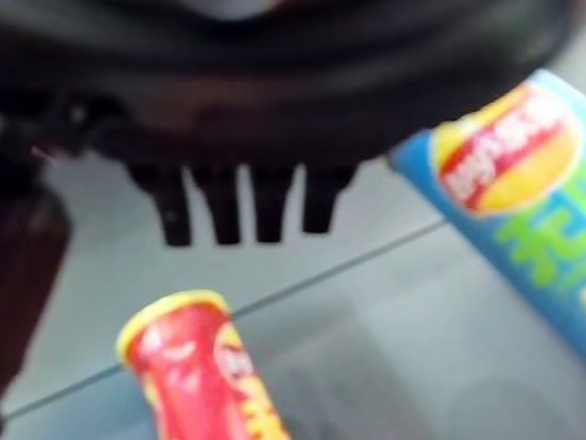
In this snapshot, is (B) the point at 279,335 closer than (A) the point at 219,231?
No

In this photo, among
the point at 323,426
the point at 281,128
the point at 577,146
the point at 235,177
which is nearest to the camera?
the point at 281,128

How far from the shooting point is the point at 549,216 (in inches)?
5.67

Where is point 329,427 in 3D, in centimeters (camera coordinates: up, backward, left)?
(-11.8, -21.9, -2.0)

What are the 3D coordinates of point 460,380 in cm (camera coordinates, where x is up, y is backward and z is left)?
(-9.5, -23.5, -9.8)

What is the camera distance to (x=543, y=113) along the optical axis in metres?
0.155

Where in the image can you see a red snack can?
(223, 428)

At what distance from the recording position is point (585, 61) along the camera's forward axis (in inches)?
18.43

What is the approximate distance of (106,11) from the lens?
1.88 inches

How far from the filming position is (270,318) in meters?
0.262

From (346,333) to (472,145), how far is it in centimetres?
14.2

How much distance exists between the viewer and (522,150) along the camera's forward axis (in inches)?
6.04

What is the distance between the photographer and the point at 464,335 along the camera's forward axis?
0.252 m

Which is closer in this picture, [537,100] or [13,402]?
[537,100]

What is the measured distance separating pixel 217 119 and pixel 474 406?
234 mm

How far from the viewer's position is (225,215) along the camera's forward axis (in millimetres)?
123

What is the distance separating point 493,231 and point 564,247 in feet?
0.079

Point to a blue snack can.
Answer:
[565, 231]

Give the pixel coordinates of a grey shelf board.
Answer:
(479, 428)

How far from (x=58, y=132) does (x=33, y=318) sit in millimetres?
79
